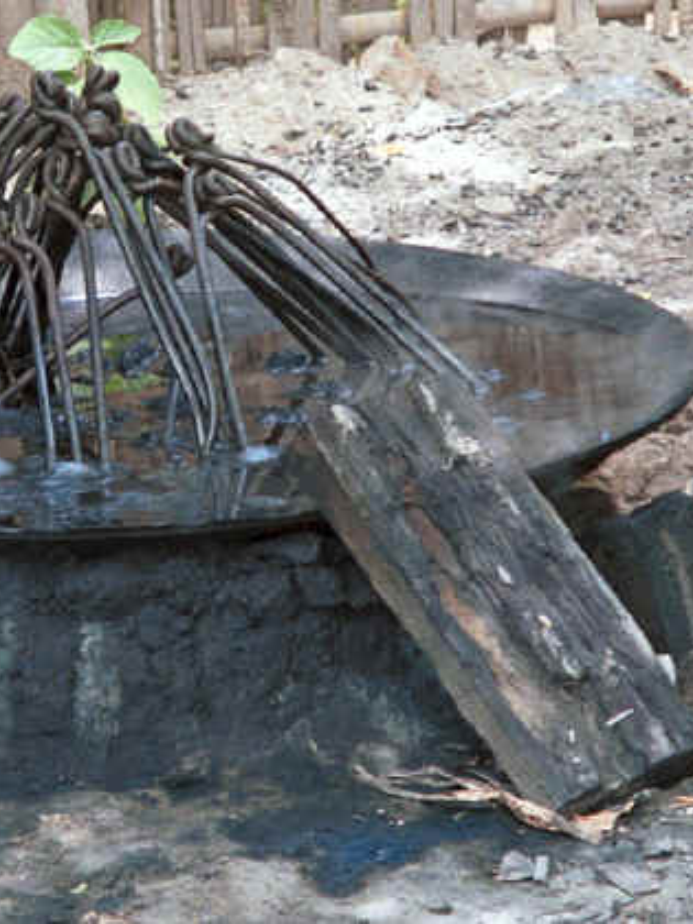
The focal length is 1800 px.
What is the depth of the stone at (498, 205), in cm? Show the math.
Edge pixels: (474, 205), (517, 205)
Real span ≈ 16.0 cm
Span in pixels = 517 - 474 = 43 px
Distance from the camera = focal length · real span / span in pixels = 1800 · 16.0 / 43 = 669.8 cm
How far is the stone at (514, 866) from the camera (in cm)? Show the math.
Edge pixels: (494, 868), (535, 868)
Real span ≈ 6.1 cm
Span in pixels = 535 - 494 = 41 px
Distance from the camera = focal length · real span / span in pixels = 1800 · 6.1 / 41 = 267.8 cm
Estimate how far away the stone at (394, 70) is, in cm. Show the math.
Edge pixels: (357, 59), (441, 89)
Real span ≈ 39.0 cm
Span in pixels = √((441 - 357)² + (89 - 59)²) = 89 px
Distance from the camera = focal length · real span / span in pixels = 1800 · 39.0 / 89 = 788.8 cm
